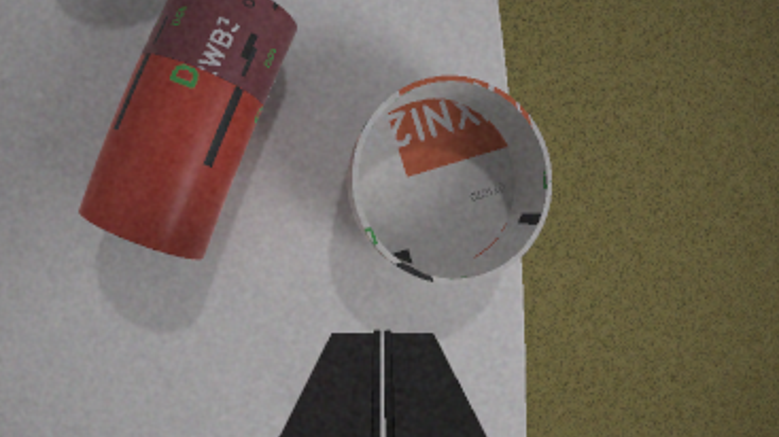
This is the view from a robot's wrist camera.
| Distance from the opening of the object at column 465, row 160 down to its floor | 2cm |
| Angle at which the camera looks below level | 80 deg |
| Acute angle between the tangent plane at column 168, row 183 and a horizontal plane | 20 deg |
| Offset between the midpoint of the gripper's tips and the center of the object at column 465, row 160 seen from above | 4cm |
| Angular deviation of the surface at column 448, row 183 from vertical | 90 deg |
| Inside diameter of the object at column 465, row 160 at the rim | 5cm |
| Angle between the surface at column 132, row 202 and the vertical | 89 deg |
